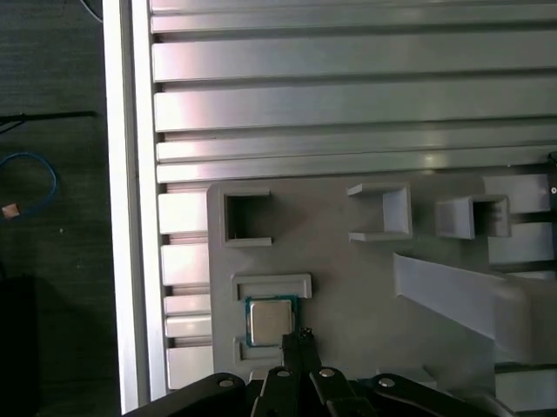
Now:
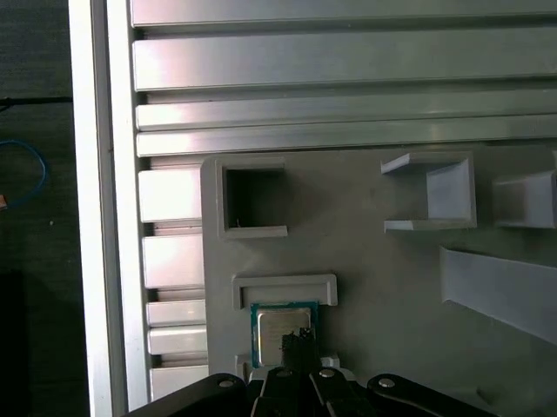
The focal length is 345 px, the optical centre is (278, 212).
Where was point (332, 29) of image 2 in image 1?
[309, 82]
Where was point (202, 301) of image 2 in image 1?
[207, 296]
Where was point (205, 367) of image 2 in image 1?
[210, 347]
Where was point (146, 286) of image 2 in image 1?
[164, 284]
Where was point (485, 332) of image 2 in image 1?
[430, 320]
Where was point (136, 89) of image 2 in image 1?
[156, 130]
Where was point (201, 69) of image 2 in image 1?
[208, 114]
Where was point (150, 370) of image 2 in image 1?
[167, 350]
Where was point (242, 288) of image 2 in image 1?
[238, 285]
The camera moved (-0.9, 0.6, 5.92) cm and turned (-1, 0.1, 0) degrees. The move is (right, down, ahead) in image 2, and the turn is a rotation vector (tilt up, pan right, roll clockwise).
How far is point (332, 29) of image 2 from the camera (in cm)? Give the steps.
Same point in image 1: (309, 82)
Lens distortion: small
Without the rotation = (309, 82) rotated by (1, -0.1, 0) degrees = (309, 75)
Parallax in y = 75 - 29 = 46 px
Pixels from centre = 75 - 212 = -137 px
Depth = (focal length × move down - pixels from centre × move ahead) / parallax = (345 × 0.6 - (-137) × 5.92) / 46 = (207 - (-811.04)) / 46 = 1018.04 / 46 = 22.1 cm
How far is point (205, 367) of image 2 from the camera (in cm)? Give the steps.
Same point in image 1: (210, 347)
Lens distortion: small
Without the rotation = (210, 347) rotated by (1, -0.1, 0) degrees = (210, 340)
Parallax in y = 340 - 367 = -27 px
Pixels from centre = 340 - 212 = 128 px
Depth = (focal length × move down - pixels from centre × move ahead) / parallax = (345 × 0.6 - 128 × 5.92) / (-27) = (207 - 757.76) / (-27) = -550.76 / (-27) = 20.4 cm
